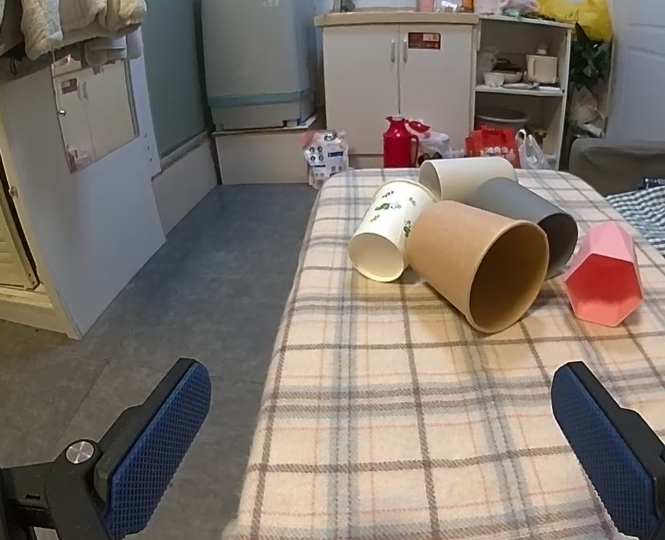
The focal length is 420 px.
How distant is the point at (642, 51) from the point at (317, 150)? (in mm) 1641 mm
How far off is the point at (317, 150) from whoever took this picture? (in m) 1.879 m
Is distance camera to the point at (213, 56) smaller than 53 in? Nope
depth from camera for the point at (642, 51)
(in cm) 133.1 cm
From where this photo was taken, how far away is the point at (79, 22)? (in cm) 76.7 cm
